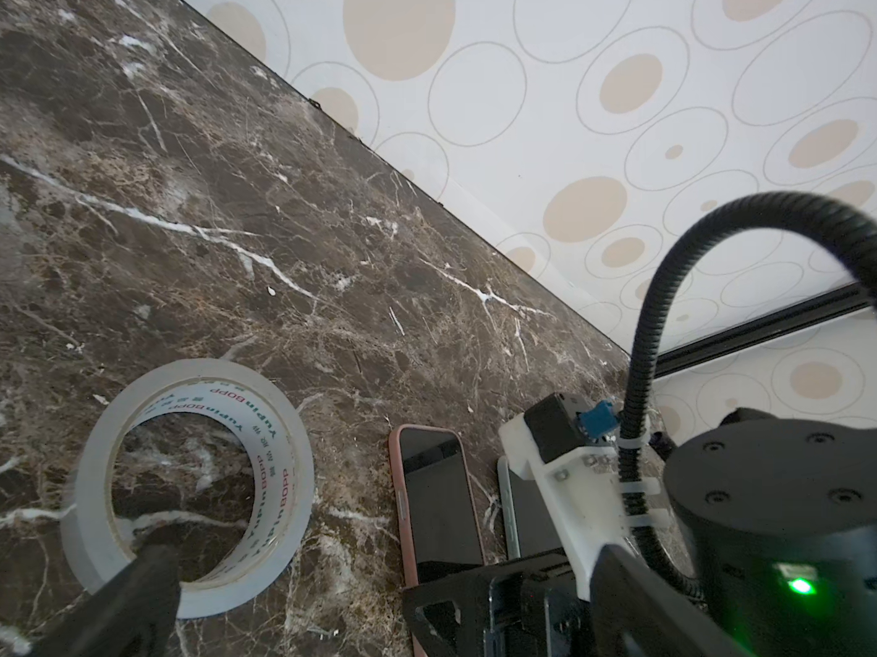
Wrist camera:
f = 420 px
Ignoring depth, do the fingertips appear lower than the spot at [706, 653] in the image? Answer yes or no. No.
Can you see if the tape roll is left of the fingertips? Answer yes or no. Yes.
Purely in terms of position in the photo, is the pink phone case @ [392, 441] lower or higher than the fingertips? Higher.
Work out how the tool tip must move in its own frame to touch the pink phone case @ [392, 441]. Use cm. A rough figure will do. right 1, down 11, forward 17
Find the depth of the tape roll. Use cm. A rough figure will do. 20
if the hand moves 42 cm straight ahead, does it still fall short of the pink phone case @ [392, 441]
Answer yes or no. No.
